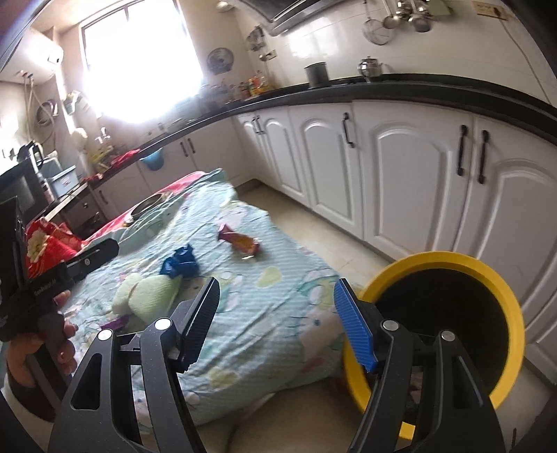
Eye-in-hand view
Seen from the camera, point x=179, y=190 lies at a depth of sixty-seven centimetres.
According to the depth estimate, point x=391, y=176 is fifty-nine centimetres from the camera.
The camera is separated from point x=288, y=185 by one hundred thirty-five centimetres.
